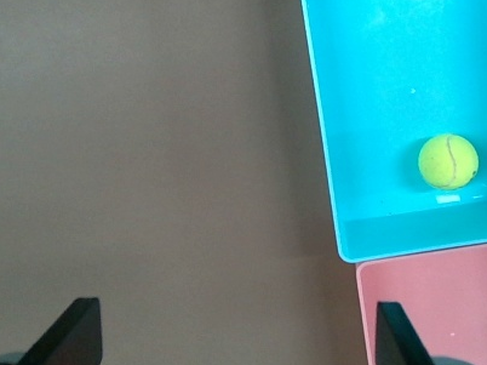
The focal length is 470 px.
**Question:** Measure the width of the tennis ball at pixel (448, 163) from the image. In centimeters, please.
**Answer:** 6 centimeters

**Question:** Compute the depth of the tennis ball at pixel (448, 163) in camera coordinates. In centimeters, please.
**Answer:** 52 centimeters

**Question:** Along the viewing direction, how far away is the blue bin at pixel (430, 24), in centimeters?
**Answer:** 55 centimeters

